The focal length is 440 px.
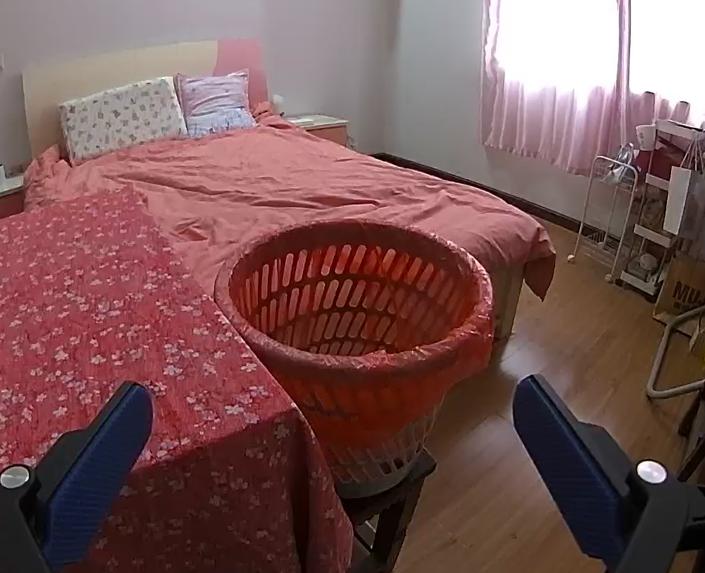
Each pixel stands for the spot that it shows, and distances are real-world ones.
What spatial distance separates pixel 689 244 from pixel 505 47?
1549mm

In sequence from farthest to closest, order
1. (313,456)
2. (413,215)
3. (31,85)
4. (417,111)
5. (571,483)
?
(417,111), (31,85), (413,215), (313,456), (571,483)

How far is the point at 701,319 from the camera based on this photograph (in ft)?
4.37

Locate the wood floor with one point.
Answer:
[534,477]

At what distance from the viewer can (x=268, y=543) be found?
290mm

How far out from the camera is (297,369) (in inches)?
12.18

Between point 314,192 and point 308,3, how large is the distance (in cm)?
193.4

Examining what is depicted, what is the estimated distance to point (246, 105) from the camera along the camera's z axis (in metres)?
2.31

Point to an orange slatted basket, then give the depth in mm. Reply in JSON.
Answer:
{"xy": [361, 308], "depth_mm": 573}

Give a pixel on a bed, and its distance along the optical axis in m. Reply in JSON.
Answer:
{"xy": [308, 181], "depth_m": 1.475}

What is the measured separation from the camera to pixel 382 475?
45.1 cm

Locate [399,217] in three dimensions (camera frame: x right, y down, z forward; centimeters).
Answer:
(12.7, -18.5, 116.1)

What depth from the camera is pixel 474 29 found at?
238.1cm

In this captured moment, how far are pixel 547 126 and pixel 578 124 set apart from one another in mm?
212

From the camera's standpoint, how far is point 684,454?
909 mm

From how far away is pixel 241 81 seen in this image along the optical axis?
2.29 m

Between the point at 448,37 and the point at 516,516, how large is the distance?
9.143 feet

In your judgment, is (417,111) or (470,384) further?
(417,111)

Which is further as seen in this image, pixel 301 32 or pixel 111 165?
pixel 301 32

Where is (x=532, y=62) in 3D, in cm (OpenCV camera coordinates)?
(104.5, -125.5, 209.9)
